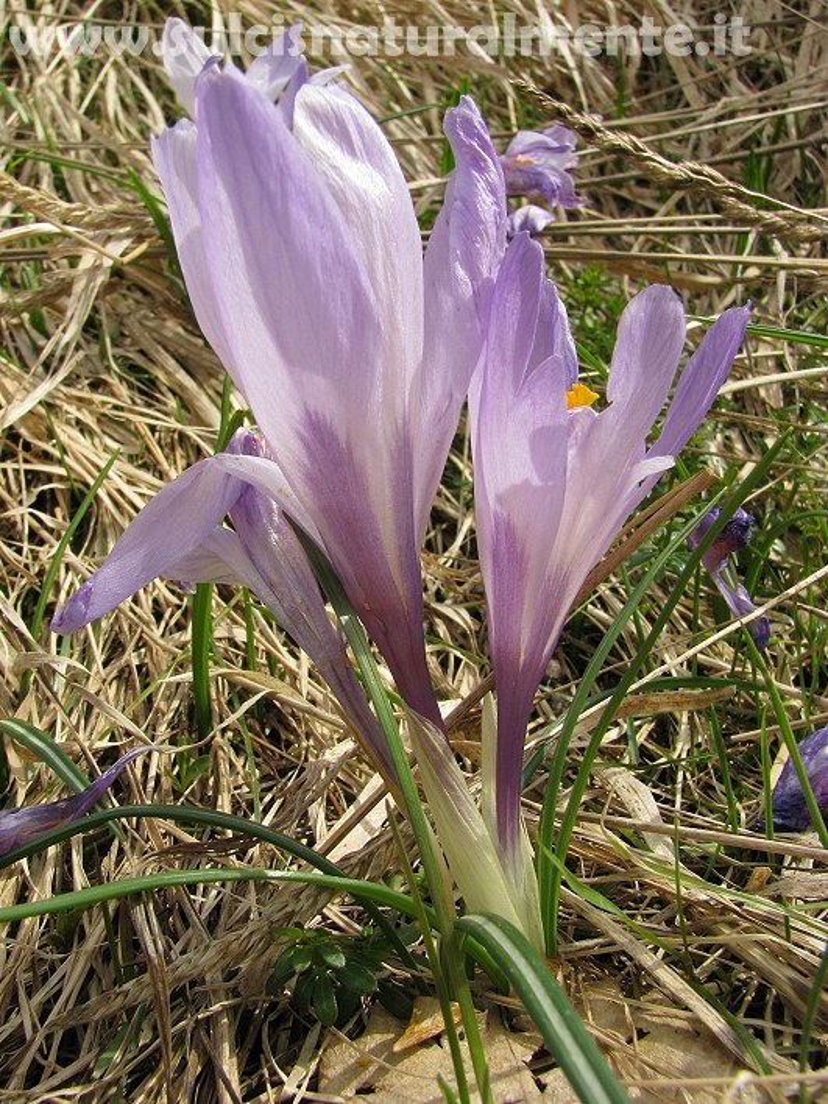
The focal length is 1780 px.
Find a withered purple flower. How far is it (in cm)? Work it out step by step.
Location: (724, 566)
Opposite edges: (713, 509), (760, 651)
Size in pixels = √((760 - 713)² + (651 - 509)²) = 150 px
Physical size ≈ 2.4 cm
Depth = focal length × physical size / size in pixels = 1780 × 2.4 / 150 = 28.5 cm
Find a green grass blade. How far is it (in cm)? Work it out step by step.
Location: (64, 546)
Opposite edges: (30, 630), (116, 449)
Size in pixels = √((116 - 30)² + (630 - 449)²) = 200 px
Physical size ≈ 3.6 cm
Depth = focal length × physical size / size in pixels = 1780 × 3.6 / 200 = 32.0 cm
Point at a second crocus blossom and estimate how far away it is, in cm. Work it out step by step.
Location: (334, 314)
Opposite edges: (273, 52), (437, 721)
Size in pixels = √((437 - 273)² + (721 - 52)²) = 689 px
Physical size ≈ 8.3 cm
Depth = focal length × physical size / size in pixels = 1780 × 8.3 / 689 = 21.4 cm
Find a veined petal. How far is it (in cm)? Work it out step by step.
Location: (457, 293)
Opposite edges: (420, 540), (473, 103)
Size in pixels = √((473 - 420)² + (540 - 103)²) = 440 px
Physical size ≈ 5.5 cm
Depth = focal length × physical size / size in pixels = 1780 × 5.5 / 440 = 22.2 cm
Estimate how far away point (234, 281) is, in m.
0.208
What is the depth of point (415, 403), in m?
0.222
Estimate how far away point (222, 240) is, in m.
0.206
